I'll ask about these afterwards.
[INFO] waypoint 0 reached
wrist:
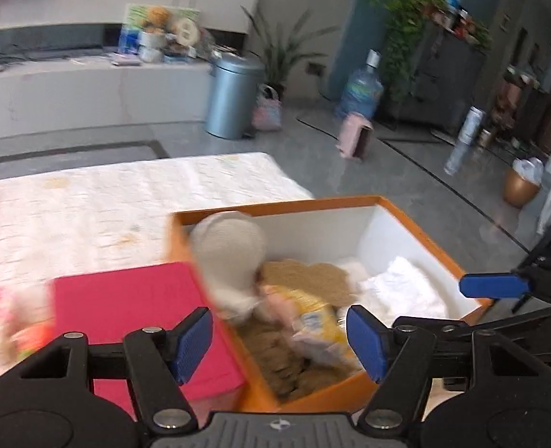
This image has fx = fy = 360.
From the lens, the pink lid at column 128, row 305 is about 0.228 meters away.
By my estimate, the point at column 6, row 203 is 0.427 meters from the camera.
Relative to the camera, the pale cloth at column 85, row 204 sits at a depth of 0.477 meters.
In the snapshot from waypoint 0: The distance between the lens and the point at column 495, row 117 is 3.649 meters.
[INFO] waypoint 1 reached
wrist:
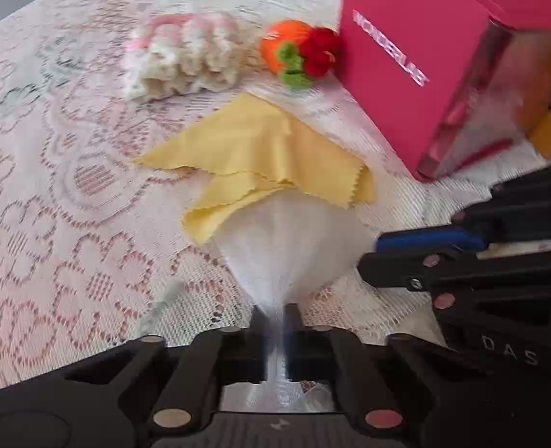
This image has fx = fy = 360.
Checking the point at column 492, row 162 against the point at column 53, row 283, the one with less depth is the point at column 53, row 283.
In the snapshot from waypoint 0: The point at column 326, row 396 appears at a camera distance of 0.220 meters.
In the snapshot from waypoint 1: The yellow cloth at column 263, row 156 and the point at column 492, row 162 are 0.157 meters apart.
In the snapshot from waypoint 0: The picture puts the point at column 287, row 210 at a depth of 0.402 meters.
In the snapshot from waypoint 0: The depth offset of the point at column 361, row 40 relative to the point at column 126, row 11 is 0.852 meters.
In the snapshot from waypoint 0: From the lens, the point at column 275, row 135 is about 1.969 meters away.
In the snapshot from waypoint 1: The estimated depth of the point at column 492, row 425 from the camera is 0.052 meters.
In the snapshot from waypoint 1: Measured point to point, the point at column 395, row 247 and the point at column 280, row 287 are 0.057 meters apart.
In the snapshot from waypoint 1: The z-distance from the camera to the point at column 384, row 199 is 0.198 meters.
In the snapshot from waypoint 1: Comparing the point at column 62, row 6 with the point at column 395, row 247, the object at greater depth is the point at column 62, row 6.
